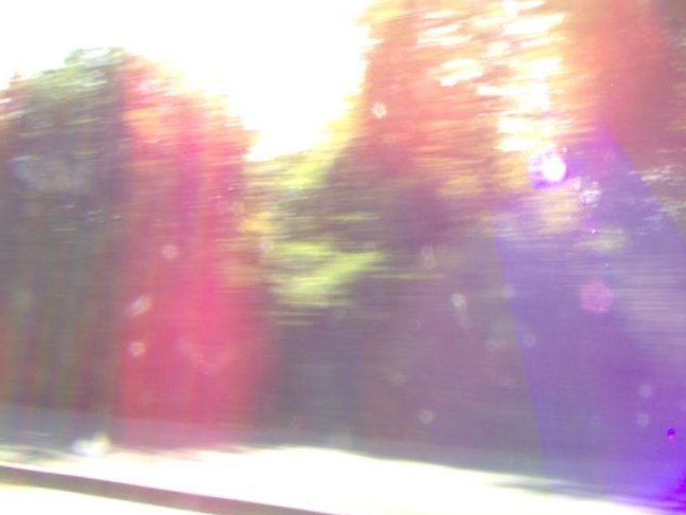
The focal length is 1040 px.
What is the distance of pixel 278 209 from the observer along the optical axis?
1488 cm

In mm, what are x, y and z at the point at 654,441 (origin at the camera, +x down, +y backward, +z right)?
(1550, -8697, 2678)

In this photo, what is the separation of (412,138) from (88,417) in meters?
5.10

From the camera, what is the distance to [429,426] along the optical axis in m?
10.3

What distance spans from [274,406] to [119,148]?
481 cm

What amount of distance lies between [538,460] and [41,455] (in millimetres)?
4859

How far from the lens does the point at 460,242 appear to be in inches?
476

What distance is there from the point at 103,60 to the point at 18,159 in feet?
7.38

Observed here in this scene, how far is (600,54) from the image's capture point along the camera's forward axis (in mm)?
9447

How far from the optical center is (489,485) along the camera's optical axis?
8.02 metres

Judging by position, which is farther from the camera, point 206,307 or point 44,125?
point 44,125

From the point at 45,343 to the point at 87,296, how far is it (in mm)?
915

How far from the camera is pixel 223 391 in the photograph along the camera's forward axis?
12.7m

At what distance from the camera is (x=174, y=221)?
47.9ft

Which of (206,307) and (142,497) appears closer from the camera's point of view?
(142,497)

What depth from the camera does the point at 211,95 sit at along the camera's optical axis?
51.7 feet

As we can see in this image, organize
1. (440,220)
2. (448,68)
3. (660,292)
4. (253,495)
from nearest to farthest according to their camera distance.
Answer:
(253,495)
(660,292)
(440,220)
(448,68)

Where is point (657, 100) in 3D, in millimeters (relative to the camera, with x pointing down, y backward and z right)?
(-1535, -10097, 3119)

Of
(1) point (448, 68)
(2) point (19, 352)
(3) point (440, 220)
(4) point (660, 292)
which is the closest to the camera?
(4) point (660, 292)

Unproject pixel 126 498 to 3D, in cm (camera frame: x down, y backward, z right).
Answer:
(191, -916, -169)

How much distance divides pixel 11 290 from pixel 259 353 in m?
5.38

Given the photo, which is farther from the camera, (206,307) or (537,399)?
(206,307)

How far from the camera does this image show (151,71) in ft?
54.7
